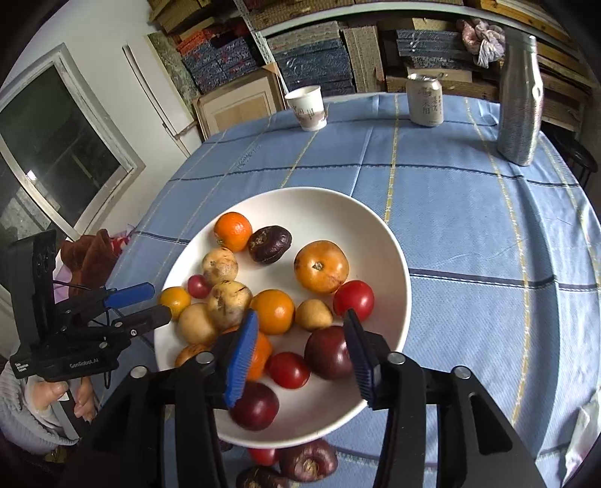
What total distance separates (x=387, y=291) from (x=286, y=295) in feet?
0.26

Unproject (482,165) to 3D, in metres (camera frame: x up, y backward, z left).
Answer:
(0.127, -0.233, -0.254)

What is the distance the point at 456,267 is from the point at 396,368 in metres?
0.16

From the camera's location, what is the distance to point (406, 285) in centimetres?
15.4

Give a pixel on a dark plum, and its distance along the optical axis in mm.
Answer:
(327, 351), 142 mm

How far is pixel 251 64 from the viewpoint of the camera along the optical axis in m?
1.02

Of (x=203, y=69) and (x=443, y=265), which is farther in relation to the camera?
(x=203, y=69)

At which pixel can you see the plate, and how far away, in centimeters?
(379, 240), 19.1 centimeters

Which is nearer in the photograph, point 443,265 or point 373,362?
point 373,362

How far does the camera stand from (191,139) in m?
1.34

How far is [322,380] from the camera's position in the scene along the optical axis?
0.16 metres

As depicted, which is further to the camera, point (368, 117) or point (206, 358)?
point (368, 117)

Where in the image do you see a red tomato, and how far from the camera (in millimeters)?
(287, 369), 150 millimeters

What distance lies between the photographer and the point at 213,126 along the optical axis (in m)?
1.29

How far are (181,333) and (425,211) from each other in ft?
0.94

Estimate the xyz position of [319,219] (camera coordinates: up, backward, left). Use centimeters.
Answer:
(3.9, -24.6, -1.9)

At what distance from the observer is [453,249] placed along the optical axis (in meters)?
0.19

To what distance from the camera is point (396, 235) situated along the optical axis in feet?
0.73

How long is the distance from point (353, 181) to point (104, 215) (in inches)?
53.10

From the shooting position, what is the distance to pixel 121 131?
88.0 centimetres
